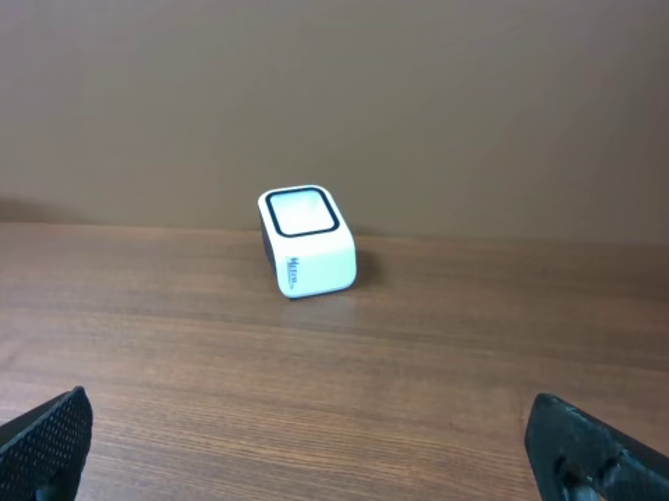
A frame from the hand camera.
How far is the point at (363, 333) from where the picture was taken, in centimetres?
around 43.6 cm
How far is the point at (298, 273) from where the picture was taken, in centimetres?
around 47.7 cm
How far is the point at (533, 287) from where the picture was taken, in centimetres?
around 50.3 cm
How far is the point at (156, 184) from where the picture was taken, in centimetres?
around 65.5 cm
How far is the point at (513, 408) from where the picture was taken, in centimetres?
around 34.6 cm
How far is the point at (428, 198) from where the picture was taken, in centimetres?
around 60.0 cm
